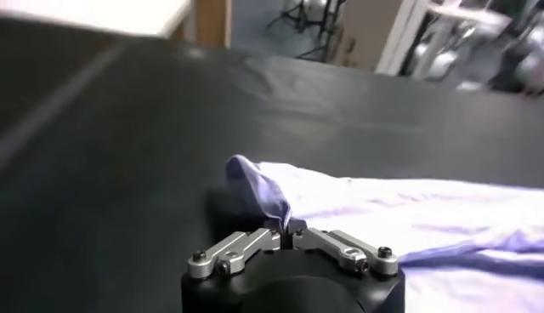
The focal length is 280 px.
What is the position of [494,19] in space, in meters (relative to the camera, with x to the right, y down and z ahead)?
(0.993, -0.614, 1.238)

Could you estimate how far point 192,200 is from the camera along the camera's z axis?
0.875 feet

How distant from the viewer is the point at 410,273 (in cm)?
24.8

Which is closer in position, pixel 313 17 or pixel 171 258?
pixel 171 258

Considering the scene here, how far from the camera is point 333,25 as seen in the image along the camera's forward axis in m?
2.107

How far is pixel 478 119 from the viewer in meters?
0.491

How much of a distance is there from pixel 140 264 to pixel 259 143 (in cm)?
18.8

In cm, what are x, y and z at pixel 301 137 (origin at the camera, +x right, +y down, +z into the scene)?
(3.8, -2.6, 37.0)

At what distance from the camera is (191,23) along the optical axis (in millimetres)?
1030

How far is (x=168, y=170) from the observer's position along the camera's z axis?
0.290 meters

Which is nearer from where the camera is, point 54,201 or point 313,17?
point 54,201

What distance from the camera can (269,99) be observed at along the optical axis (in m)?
0.429

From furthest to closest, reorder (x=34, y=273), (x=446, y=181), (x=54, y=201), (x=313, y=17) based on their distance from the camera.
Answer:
(x=313, y=17) → (x=446, y=181) → (x=54, y=201) → (x=34, y=273)

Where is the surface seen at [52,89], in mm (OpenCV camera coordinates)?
(-287, -88, 360)

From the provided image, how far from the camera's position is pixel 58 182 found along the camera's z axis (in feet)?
0.841

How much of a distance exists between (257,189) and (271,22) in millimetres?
3398

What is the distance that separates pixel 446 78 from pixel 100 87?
327.8cm

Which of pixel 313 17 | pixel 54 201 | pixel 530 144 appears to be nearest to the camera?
pixel 54 201

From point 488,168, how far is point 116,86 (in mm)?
535

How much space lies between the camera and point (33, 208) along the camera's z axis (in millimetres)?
232

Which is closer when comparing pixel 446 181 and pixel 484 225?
pixel 484 225

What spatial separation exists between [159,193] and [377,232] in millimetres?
211

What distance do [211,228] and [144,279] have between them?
0.064m
